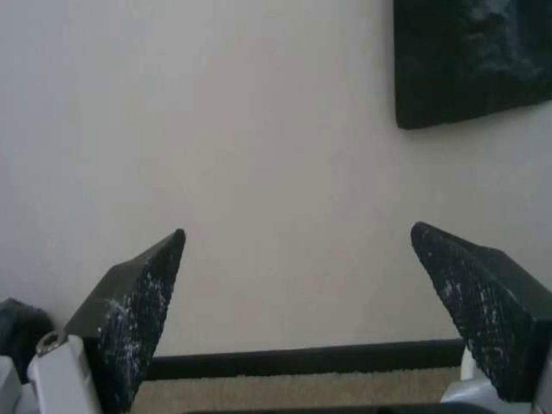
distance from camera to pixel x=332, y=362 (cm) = 65.4
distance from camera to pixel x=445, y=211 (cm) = 53.2
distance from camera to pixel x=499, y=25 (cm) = 39.1
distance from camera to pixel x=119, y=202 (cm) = 59.9
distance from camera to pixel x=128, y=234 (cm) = 62.2
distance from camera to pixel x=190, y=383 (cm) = 70.4
